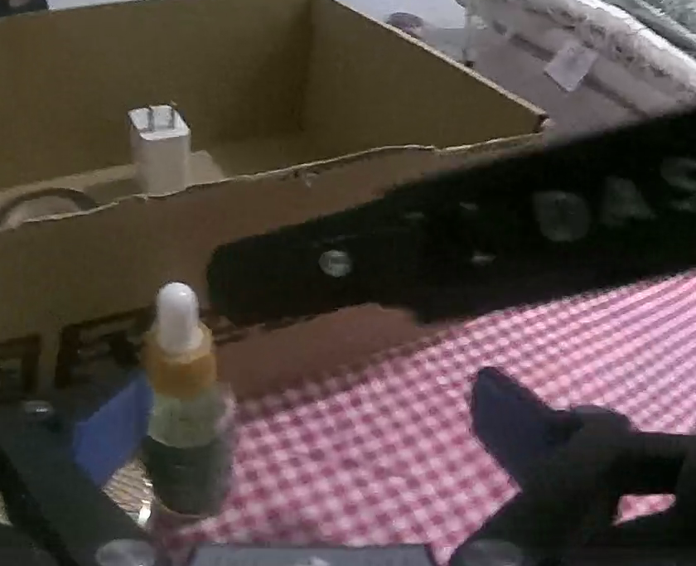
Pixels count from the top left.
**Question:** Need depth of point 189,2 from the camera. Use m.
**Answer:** 0.35 m

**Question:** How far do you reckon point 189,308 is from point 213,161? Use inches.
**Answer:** 10 in

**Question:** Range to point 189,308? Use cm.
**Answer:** 18 cm

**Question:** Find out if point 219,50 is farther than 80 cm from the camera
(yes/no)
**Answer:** no

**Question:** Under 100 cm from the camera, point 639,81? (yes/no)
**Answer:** yes

